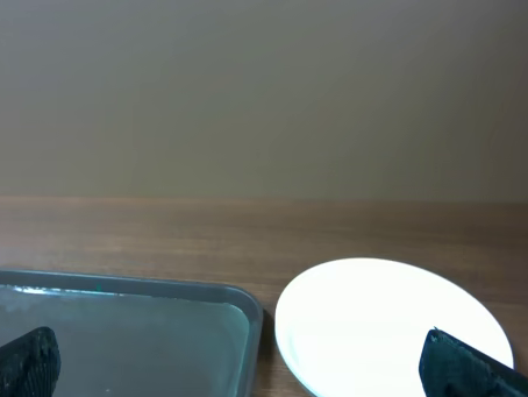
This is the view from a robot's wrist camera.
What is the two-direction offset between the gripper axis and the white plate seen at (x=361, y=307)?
Right 12.1 cm, then down 17.8 cm.
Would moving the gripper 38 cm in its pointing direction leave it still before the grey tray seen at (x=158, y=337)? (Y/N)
N.
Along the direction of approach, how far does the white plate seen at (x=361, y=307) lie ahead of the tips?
Around 23.3 cm.
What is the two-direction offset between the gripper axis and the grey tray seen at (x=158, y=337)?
Left 7.8 cm, then down 18.9 cm.
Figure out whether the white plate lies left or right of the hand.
Right.
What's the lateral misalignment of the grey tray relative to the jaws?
Left 7.8 cm.
